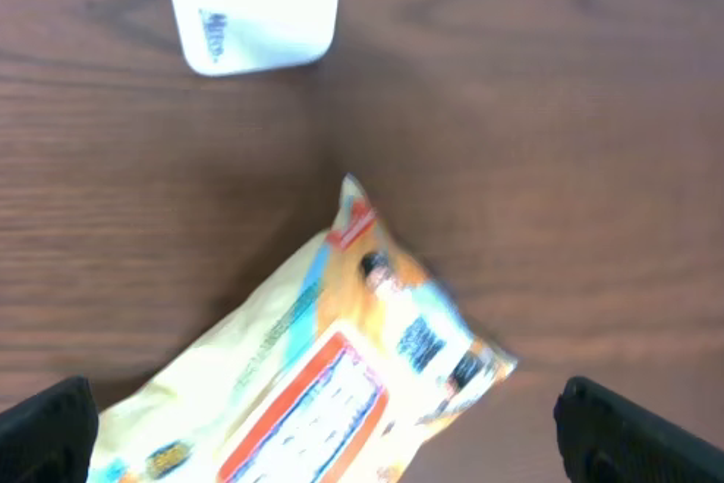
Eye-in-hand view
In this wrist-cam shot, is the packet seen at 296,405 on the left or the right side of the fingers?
Left
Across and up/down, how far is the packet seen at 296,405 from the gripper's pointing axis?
0.010m left and 0.085m down
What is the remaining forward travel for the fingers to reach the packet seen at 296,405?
Approx. 0.083m
